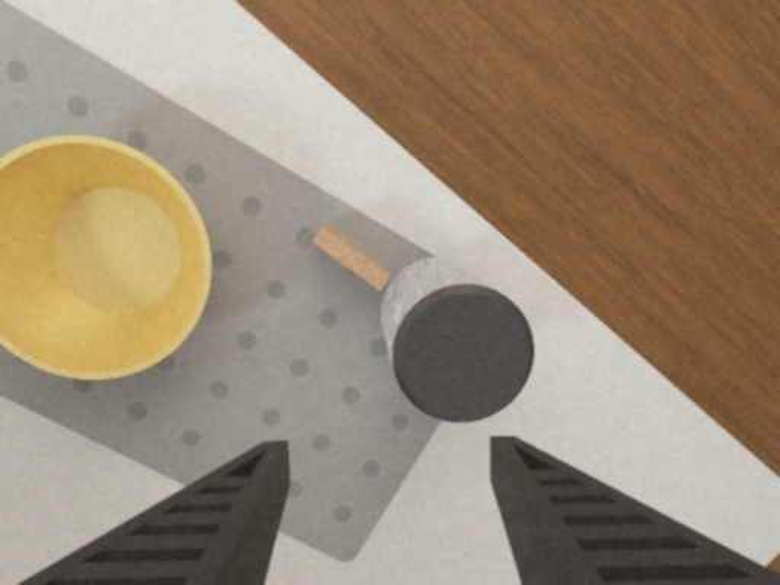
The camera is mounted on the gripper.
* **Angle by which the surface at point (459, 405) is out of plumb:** 90°
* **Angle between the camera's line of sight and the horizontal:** 79°
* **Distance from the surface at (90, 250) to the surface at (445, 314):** 9.3 in
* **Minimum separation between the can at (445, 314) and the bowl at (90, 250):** 4.1 in
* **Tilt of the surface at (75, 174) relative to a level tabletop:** 58°
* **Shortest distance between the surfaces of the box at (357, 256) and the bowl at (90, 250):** 2.3 in
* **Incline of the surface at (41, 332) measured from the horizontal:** 64°
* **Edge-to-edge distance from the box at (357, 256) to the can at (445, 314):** 0.2 in
